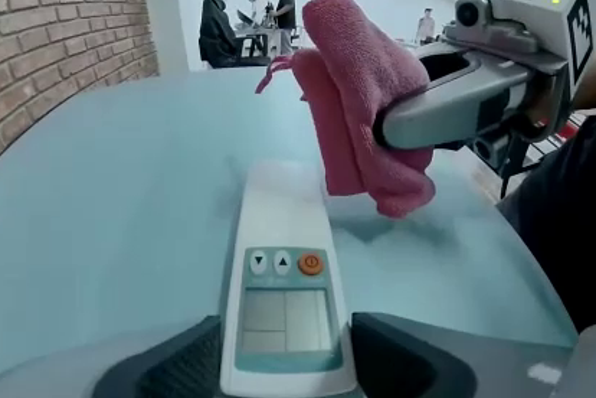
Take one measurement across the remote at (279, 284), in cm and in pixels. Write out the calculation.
Real size ≈ 5.1 cm
Edges: (228, 284), (340, 284)
Size in pixels = 340 − 228 = 112 px
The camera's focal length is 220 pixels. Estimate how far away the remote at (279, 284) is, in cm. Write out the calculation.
Depth = focal length × real size / size in pixels = 220 × 5.1 / 112 = 10.0 cm
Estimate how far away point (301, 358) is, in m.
0.075
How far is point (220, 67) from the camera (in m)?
1.977
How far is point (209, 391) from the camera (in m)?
0.067
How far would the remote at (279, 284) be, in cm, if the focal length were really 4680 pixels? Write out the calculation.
Depth = focal length × real size / size in pixels = 4680 × 5.1 / 112 = 213.1 cm
